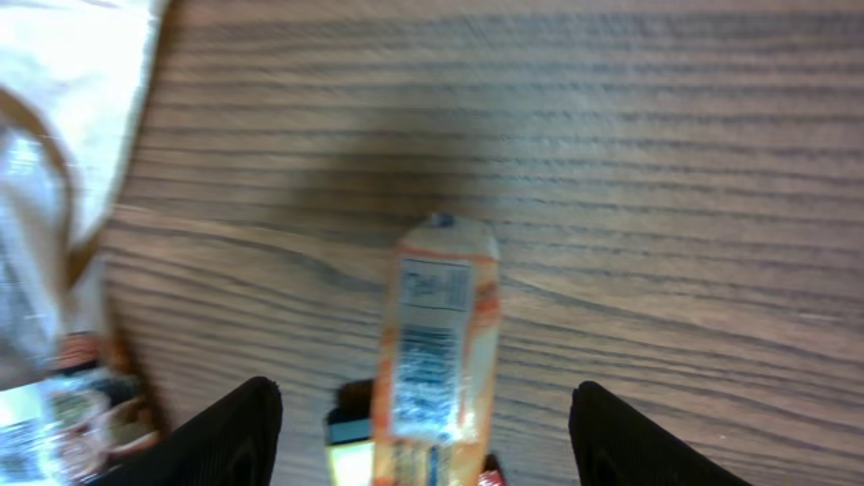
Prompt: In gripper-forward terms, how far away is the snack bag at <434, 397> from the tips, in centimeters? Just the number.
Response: 0.8

